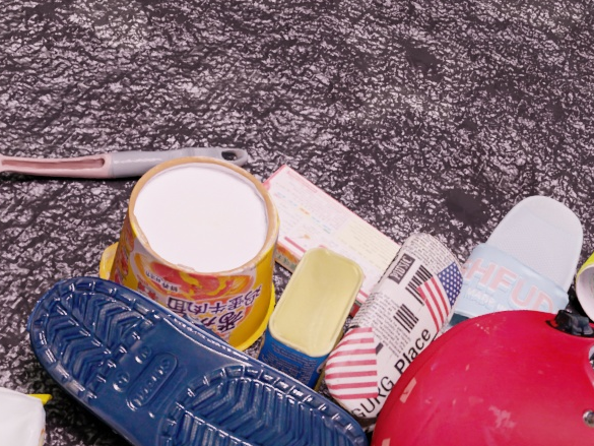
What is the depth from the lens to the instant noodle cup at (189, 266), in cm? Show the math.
Edges: (124, 219), (274, 299)
Real size parallel to the image plane ≈ 13.1 cm
Size in pixels = √((274 − 124)² + (299 − 219)²) = 170 px
Focal length ≈ 930 px
Distance = focal length × real size ÷ size in pixels = 930 × 13.1 ÷ 170 = 71.7 cm
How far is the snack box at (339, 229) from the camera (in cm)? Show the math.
Edges: (263, 181), (386, 268)
Real size parallel to the image plane ≈ 13.1 cm
Size in pixels = √((386 − 263)² + (268 − 181)²) = 151 px
Distance = focal length × real size ÷ size in pixels = 930 × 13.1 ÷ 151 = 80.7 cm
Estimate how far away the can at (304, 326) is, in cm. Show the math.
Edges: (343, 255), (282, 371)
Real size parallel to the image plane ≈ 10.2 cm
Size in pixels = √((343 − 282)² + (371 − 255)²) = 131 px
Distance = focal length × real size ÷ size in pixels = 930 × 10.2 ÷ 131 = 72.4 cm
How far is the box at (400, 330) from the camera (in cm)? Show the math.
Edges: (447, 247), (341, 407)
Real size parallel to the image plane ≈ 14.8 cm
Size in pixels = √((447 − 341)² + (407 − 247)²) = 192 px
Distance = focal length × real size ÷ size in pixels = 930 × 14.8 ÷ 192 = 71.7 cm
